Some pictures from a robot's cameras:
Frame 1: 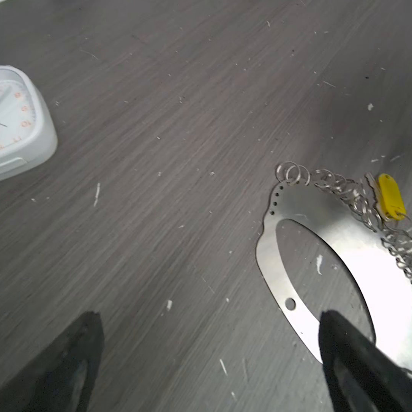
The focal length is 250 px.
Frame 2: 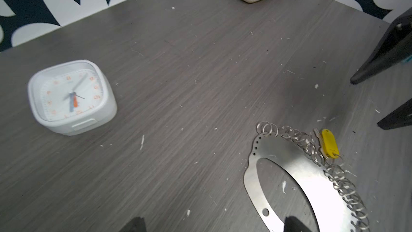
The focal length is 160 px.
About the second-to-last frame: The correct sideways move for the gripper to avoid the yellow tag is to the left.
